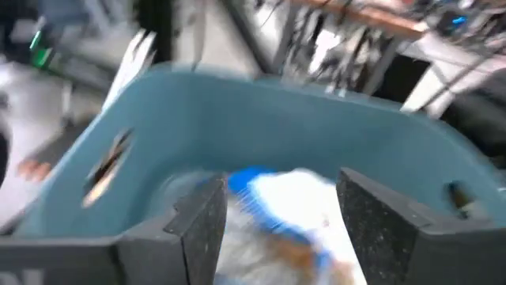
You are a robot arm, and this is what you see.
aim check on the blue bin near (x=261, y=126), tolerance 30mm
yes

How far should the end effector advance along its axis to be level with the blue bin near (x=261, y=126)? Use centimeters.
approximately 13.7cm

